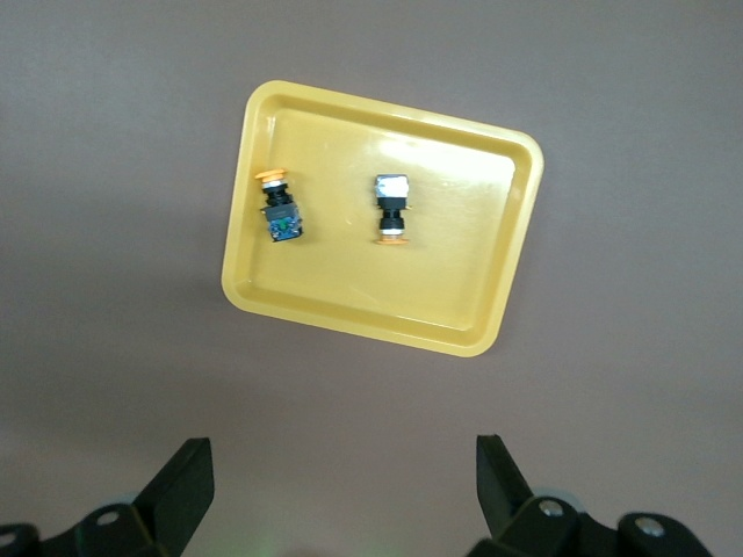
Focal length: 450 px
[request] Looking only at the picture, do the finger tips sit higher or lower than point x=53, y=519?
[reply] higher
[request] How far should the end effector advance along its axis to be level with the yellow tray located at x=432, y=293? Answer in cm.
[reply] 38.8 cm
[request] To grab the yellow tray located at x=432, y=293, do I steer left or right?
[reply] right
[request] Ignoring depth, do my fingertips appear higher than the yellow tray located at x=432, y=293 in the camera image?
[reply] no
